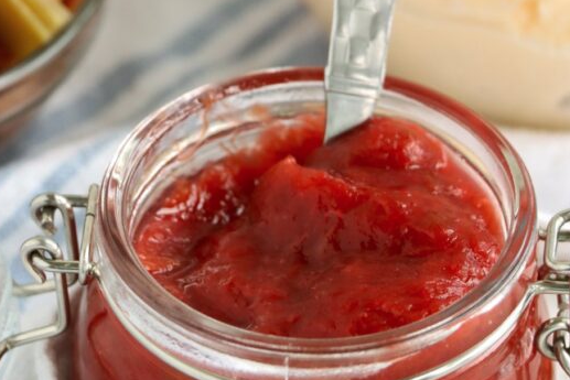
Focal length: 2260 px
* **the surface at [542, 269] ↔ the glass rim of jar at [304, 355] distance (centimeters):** 5.7
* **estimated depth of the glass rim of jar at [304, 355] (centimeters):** 38.4
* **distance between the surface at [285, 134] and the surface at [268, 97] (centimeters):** 0.8
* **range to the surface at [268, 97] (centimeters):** 44.5
